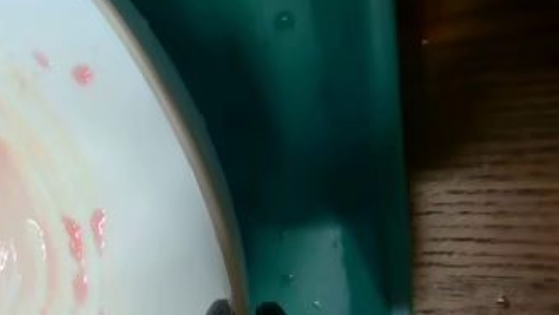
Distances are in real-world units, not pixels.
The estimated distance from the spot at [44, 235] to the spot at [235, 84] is 0.05 metres.
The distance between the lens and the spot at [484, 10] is 0.09 metres.
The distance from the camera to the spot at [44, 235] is 0.11 metres.
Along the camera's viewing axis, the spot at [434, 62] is 0.09 metres out.
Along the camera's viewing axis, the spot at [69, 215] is 0.11 metres out.
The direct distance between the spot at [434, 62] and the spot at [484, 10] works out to 0.01 metres.
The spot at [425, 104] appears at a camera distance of 0.10 metres.
